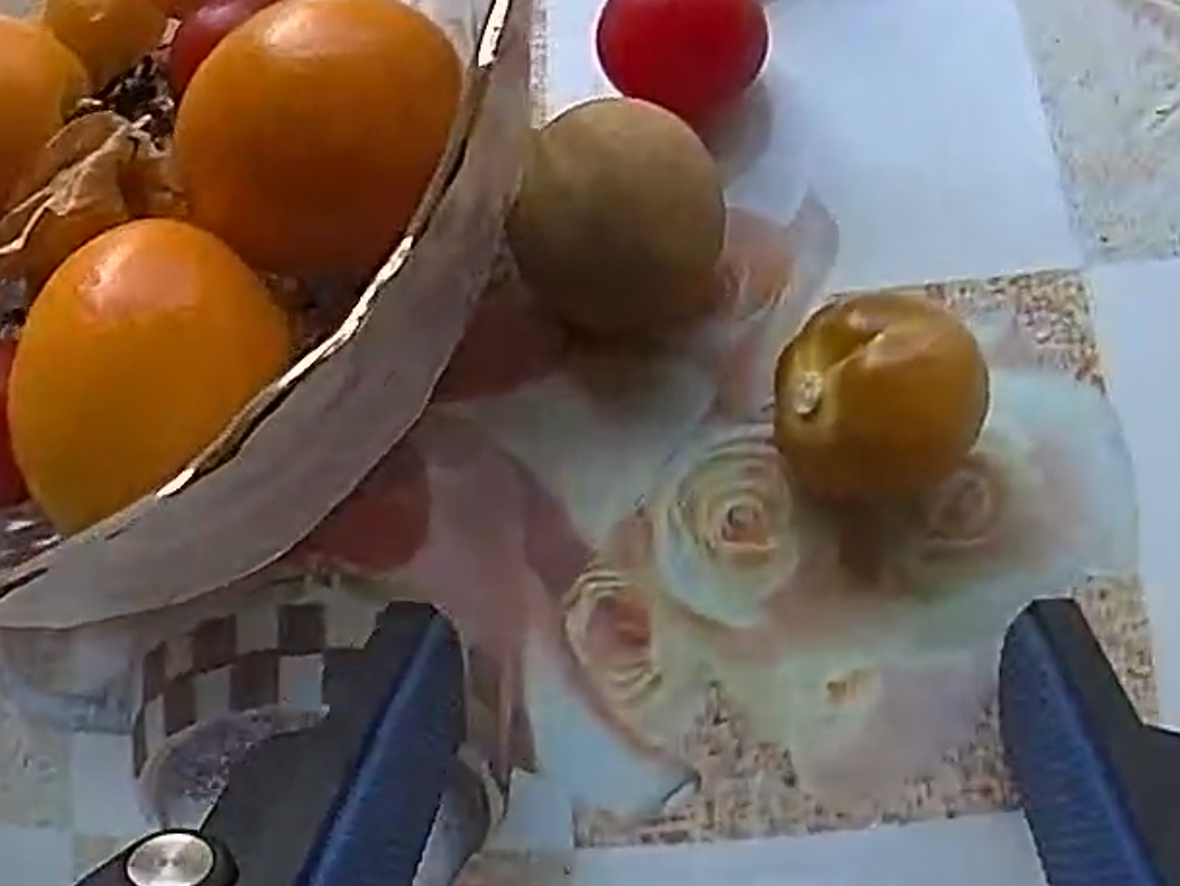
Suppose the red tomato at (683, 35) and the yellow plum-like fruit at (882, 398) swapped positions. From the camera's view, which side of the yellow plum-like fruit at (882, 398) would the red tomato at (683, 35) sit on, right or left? right
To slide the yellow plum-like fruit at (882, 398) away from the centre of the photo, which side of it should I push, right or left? left
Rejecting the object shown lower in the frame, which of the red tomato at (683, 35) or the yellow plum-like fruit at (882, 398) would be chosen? the red tomato
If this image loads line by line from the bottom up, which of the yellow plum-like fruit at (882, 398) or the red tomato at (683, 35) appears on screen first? the yellow plum-like fruit
